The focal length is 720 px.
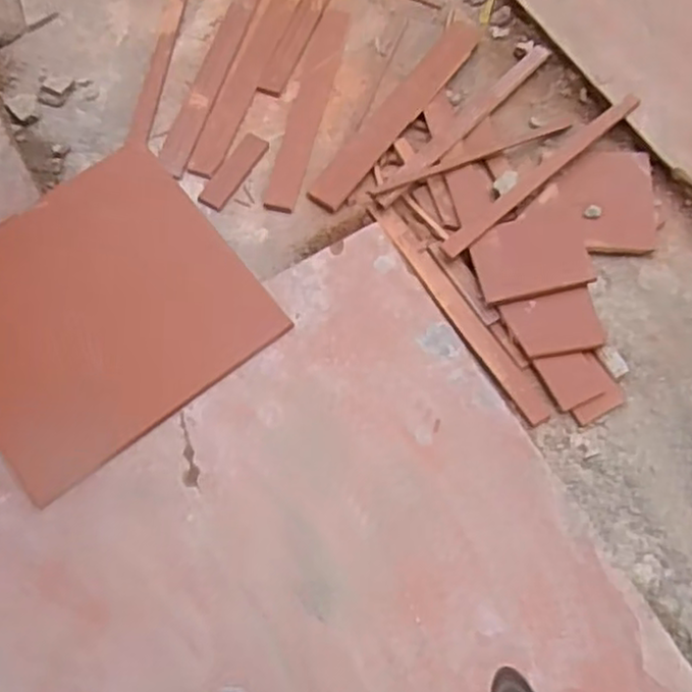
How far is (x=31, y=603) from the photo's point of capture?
3.553ft

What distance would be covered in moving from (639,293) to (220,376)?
2.474 ft

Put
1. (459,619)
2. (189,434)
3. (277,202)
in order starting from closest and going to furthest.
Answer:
(459,619)
(189,434)
(277,202)

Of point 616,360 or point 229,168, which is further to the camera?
point 229,168

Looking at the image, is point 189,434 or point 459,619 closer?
point 459,619

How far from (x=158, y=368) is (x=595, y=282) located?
78.2cm

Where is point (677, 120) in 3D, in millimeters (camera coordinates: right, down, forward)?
(633, -431, 1397)

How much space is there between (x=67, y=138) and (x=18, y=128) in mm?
101

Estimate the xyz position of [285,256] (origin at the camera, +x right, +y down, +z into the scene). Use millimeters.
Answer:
(-112, -166, 1342)

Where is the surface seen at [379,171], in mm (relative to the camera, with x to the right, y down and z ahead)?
(65, -336, 1398)

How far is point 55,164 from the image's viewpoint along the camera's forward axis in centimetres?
144.5

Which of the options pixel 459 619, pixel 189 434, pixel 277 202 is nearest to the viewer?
pixel 459 619

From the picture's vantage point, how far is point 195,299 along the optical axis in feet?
4.185

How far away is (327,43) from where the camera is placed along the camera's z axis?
1.574m

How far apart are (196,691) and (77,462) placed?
0.398 meters

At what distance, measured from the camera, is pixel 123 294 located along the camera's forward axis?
1.279m

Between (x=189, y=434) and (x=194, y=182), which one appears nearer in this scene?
(x=189, y=434)

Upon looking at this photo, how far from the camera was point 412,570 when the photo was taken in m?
1.080

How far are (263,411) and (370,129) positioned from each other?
2.069ft

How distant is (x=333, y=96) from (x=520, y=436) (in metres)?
0.809

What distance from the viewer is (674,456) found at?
117.9 centimetres

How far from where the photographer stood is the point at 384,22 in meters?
1.588

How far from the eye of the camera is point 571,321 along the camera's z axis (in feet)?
4.091
